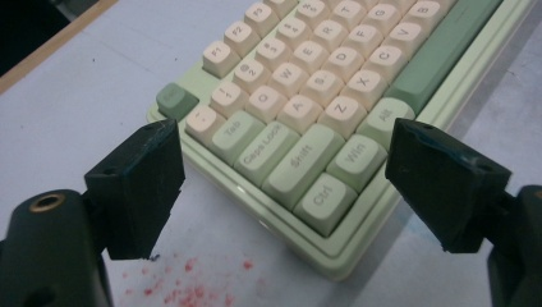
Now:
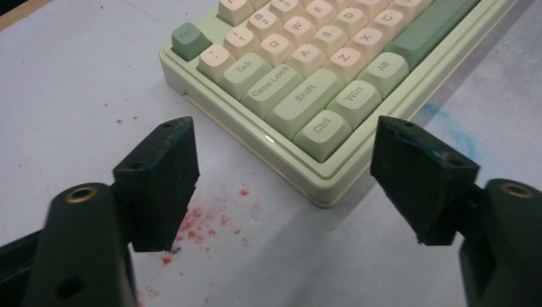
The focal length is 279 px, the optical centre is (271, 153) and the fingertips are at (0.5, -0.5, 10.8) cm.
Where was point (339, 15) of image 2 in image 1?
[331, 58]
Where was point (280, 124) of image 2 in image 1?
[277, 195]
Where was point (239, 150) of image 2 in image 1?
[239, 215]
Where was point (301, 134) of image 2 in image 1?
[301, 206]
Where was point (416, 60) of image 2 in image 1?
[421, 103]
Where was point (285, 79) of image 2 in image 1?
[279, 140]
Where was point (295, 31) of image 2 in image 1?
[285, 80]
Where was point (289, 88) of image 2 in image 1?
[284, 150]
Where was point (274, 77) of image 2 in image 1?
[266, 138]
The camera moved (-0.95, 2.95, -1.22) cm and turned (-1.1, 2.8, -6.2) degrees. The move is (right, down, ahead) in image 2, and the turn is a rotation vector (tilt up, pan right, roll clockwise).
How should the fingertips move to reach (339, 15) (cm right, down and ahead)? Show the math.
Same point in image 1: (331, 58)
Lens distortion: small
With the camera's turn undone = (331, 58) rotated by (1.1, -2.8, 6.2) degrees = (327, 59)
Shift in y = 59 - 15 = 44 px
Pixels from centre = 59 - 153 = -94 px
Depth = (focal length × move down - pixels from centre × move ahead) / shift = (279 × 2.95 - (-94) × (-1.22)) / 44 = (823.05 - 114.68) / 44 = 708.37 / 44 = 16.1 cm
Right of the camera = (x - centre x) × depth / focal length = (339 - 271) × 16.1 / 279 = 3.9 cm
Down from the camera = (y - centre y) × depth / focal length = (15 - 153) × 16.1 / 279 = -8.0 cm
Offset = (right, down, depth) - fingertips = (3.9, -8.0, 16.1) - (0.5, -0.5, 10.8) = (3.4, -7.5, 5.3) cm
Between the fingers? no
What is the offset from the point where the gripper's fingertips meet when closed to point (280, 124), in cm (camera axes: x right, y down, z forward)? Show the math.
Same point in image 1: (277, 195)
Lens distortion: small
With the camera's turn undone = (277, 195) rotated by (1.1, -2.8, 6.2) degrees = (259, 189)
Shift in y = 189 - 124 = 65 px
Pixels from centre = 189 - 153 = 36 px
Depth = (focal length × move down - pixels from centre × move ahead) / shift = (279 × 2.95 - 36 × (-1.22)) / 65 = (823.05 - (-43.92)) / 65 = 866.97 / 65 = 13.3 cm
Right of the camera = (x - centre x) × depth / focal length = (280 - 271) × 13.3 / 279 = 0.4 cm
Down from the camera = (y - centre y) × depth / focal length = (124 - 153) × 13.3 / 279 = -1.4 cm
Offset = (right, down, depth) - fingertips = (0.4, -1.4, 13.3) - (0.5, -0.5, 10.8) = (-0.1, -0.9, 2.5) cm
Between the fingers? no
